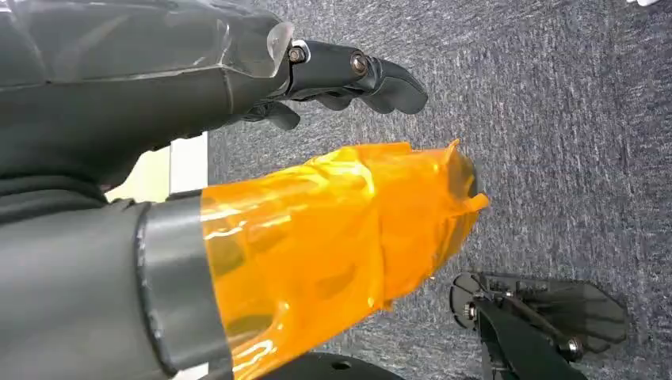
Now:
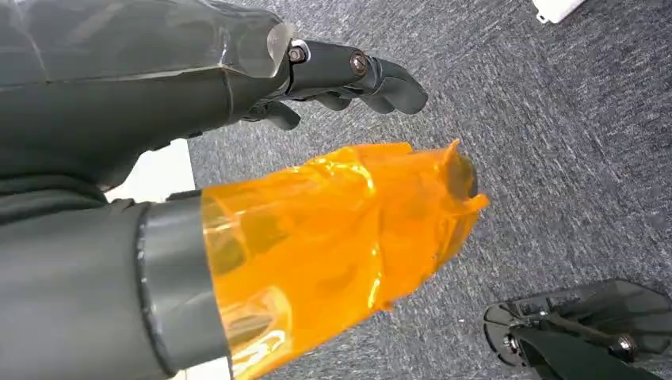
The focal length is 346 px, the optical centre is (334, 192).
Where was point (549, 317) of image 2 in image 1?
[512, 299]
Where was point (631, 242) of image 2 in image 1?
[616, 254]
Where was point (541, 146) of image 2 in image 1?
[569, 138]
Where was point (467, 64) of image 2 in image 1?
[526, 27]
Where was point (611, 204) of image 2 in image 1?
[612, 215]
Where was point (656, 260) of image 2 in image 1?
[630, 277]
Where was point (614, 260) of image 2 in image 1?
[592, 265]
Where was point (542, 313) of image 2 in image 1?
[508, 293]
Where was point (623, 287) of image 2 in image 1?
[589, 291]
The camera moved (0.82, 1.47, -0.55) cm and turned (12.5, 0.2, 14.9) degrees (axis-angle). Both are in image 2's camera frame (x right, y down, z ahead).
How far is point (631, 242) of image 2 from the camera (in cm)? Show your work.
Match in image 1: (616, 254)
Lens distortion: small
With the camera's turn undone = (616, 254) rotated by (-12.5, -0.2, -14.9) degrees = (642, 255)
Disparity in y = 255 - 242 = 13 px
Pixels from centre = 255 - 192 = 63 px
Depth = (focal length · move down - pixels from centre · move ahead) / disparity = (346 · 1.47 - 63 · (-0.55)) / 13 = (508.62 - (-34.65)) / 13 = 543.27 / 13 = 41.8 cm
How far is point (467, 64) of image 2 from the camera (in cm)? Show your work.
Match in image 1: (526, 27)
Lens distortion: small
With the camera's turn undone = (526, 27) rotated by (-12.5, -0.2, -14.9) degrees = (473, 73)
Disparity in y = 73 - 64 = 9 px, too small to triangulate
Estimated depth ≈ 57.2 cm
